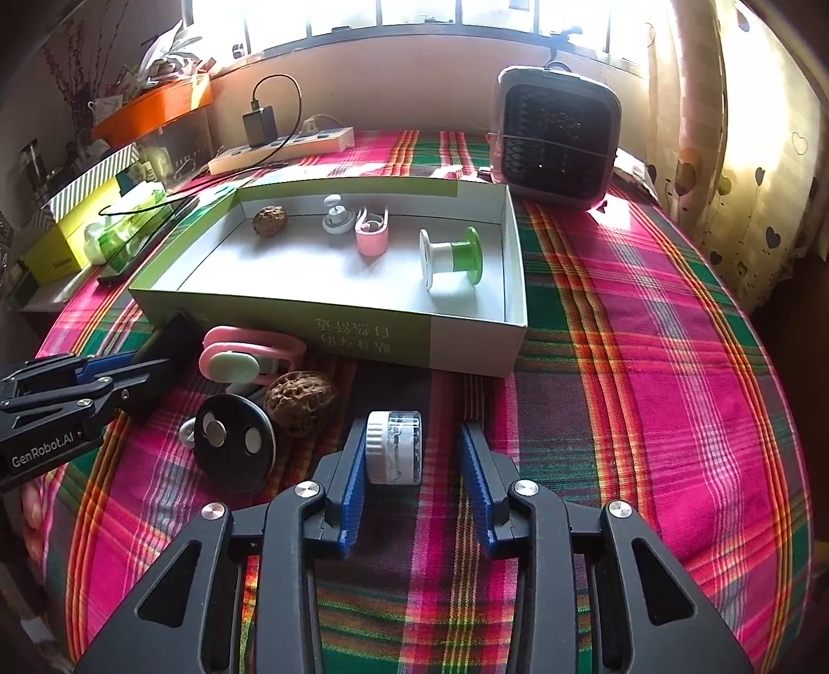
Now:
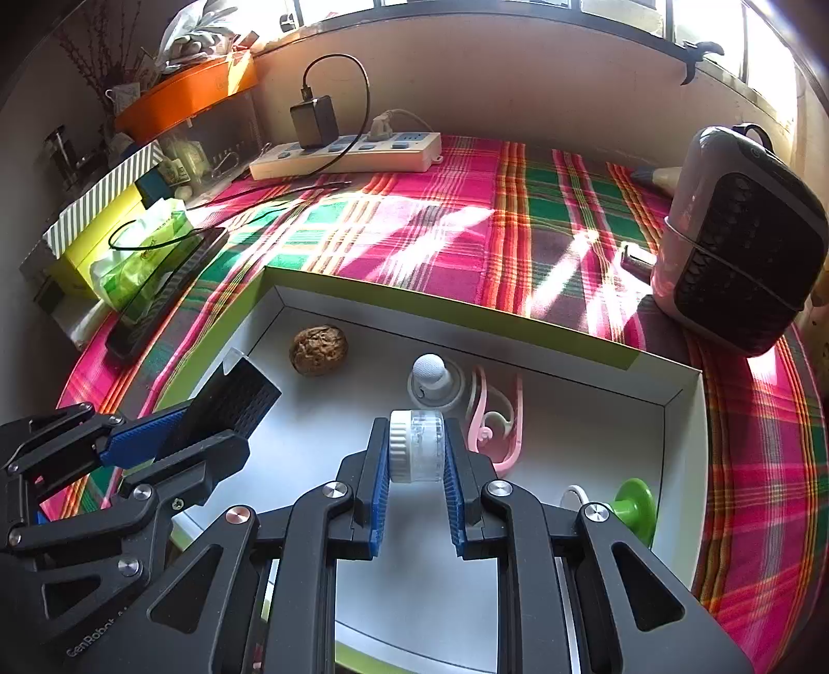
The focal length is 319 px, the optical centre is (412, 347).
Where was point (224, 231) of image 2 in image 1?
[195, 198]
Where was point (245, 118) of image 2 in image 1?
[201, 131]
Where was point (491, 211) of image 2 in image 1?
[384, 164]
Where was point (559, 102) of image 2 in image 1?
[446, 96]
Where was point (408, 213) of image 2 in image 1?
[328, 170]
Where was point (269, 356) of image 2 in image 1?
[236, 239]
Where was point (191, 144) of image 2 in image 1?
[159, 149]
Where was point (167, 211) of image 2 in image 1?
[149, 189]
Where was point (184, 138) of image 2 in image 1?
[154, 144]
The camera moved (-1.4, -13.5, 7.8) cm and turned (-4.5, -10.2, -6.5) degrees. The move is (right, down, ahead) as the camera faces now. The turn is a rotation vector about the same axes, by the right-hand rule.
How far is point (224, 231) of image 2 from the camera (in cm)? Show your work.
Match in image 1: (195, 198)
Lens distortion: too large to triangulate
Depth by eye: about 25.6 cm
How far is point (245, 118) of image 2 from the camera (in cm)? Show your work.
Match in image 1: (201, 131)
Lens distortion: too large to triangulate
Depth by eye: about 39.8 cm
